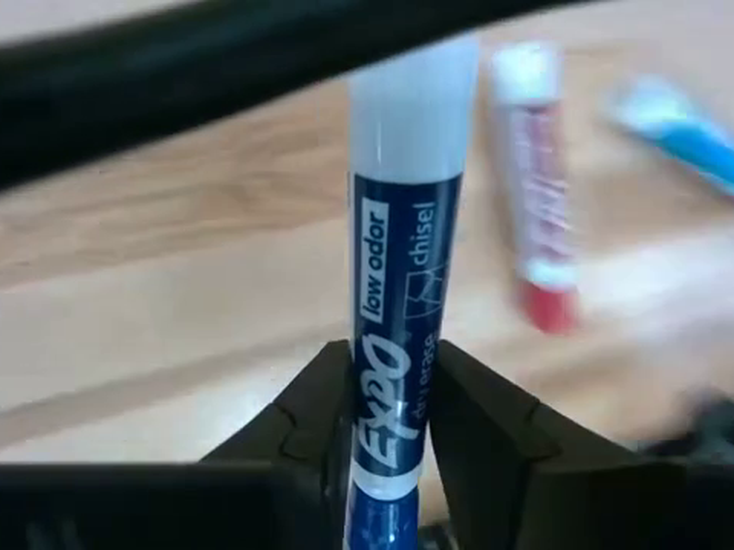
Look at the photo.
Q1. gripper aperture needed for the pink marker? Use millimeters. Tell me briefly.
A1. 21 millimetres, roughly.

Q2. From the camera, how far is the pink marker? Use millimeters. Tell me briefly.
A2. Around 158 millimetres.

